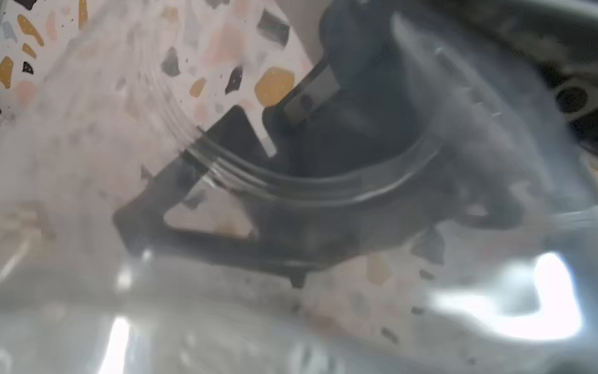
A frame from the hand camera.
What distance is the spot at pixel x=44, y=65 from the camera at?
Answer: 676 mm
Roughly how far is the spot at pixel x=44, y=65 from the spot at pixel x=25, y=37 in the actual scene?
Answer: 58 mm
How far is the spot at pixel x=25, y=37 from where the picture was taken?
Answer: 667 mm
I'd like the distance from the camera to the spot at pixel x=28, y=88.
Answer: 688 mm
How far is the spot at pixel x=28, y=88 to the spot at pixel x=51, y=58?
Answer: 75 mm
How much distance separates the camera from the spot at pixel x=51, y=58?
Answer: 673 mm
